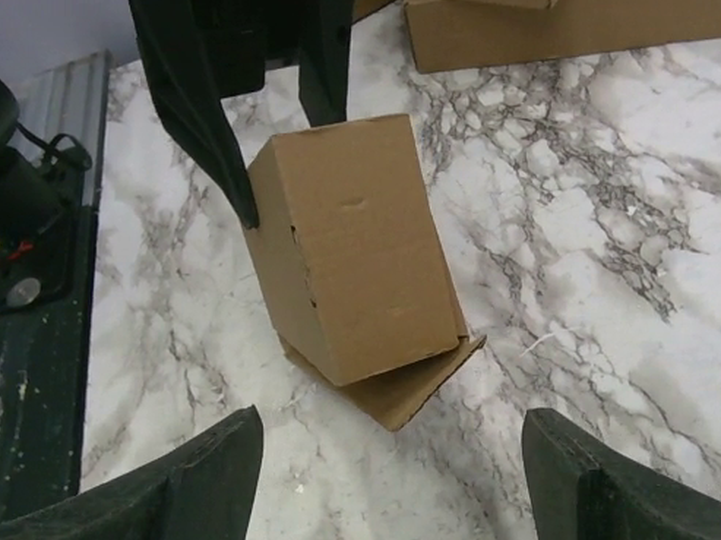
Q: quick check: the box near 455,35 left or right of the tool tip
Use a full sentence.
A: To line up with the box near 455,35, the gripper must shift right.
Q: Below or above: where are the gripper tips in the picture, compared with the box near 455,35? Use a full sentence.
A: In the picture, the gripper tips are below the box near 455,35.
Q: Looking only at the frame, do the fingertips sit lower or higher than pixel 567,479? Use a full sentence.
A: The fingertips are higher in the frame.
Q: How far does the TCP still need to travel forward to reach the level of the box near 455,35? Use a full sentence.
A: Measured along the approach axis, the fingertips are short of the box near 455,35 by 434 millimetres.
